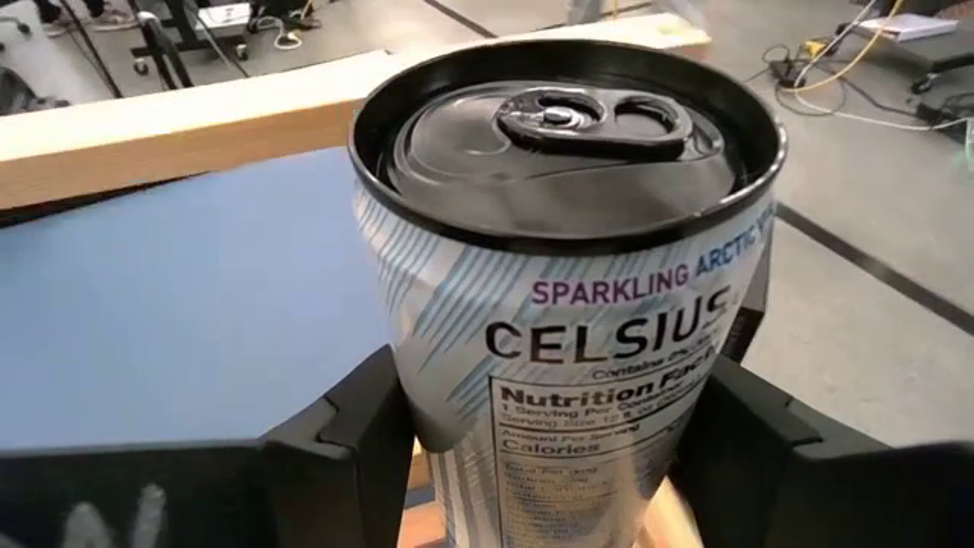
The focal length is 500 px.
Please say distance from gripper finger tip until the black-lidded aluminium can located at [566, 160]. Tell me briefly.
0.049 m.
